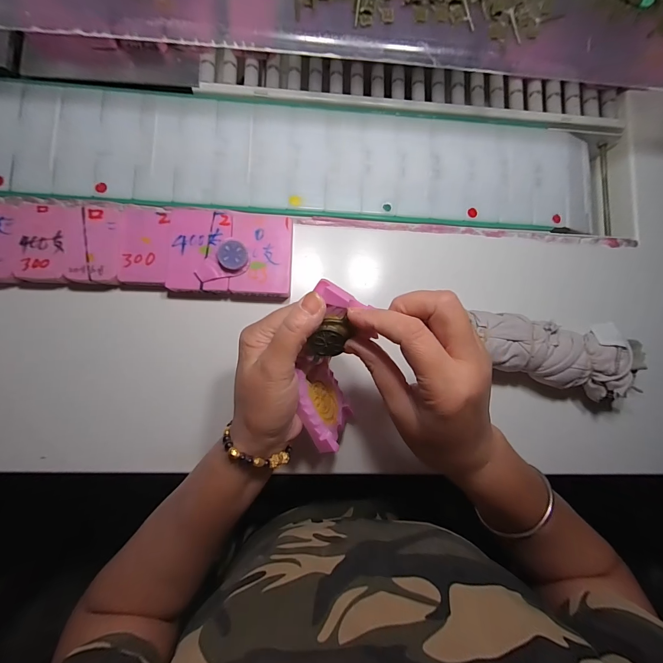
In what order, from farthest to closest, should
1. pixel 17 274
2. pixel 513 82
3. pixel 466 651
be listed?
pixel 513 82
pixel 17 274
pixel 466 651

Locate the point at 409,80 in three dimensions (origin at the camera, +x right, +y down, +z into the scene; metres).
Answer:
(0.089, -0.285, 0.372)

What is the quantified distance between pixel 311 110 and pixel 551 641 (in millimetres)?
470

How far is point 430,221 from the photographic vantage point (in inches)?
13.95

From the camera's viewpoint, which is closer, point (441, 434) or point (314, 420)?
point (441, 434)

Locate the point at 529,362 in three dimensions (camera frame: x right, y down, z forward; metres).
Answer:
(0.184, 0.028, 0.305)

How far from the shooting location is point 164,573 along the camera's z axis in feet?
0.851

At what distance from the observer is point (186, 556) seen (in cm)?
26.0

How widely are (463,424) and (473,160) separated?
0.306 metres

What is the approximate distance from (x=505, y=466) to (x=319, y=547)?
0.153 m

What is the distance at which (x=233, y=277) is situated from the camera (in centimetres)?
31.4

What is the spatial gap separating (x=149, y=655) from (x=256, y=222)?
0.354 meters

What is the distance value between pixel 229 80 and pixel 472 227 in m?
0.310

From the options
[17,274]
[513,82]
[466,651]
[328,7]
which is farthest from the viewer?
[513,82]

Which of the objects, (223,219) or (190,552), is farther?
(223,219)

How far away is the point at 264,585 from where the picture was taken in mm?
228

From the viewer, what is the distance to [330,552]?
0.250 m

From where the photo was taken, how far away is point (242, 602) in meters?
0.220

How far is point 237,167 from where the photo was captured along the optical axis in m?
0.338

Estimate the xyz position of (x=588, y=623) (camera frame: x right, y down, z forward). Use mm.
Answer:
(181, 206, 230)

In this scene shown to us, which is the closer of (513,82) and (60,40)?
(60,40)

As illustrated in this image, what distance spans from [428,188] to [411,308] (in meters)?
0.215

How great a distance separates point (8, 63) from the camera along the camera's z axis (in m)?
0.336
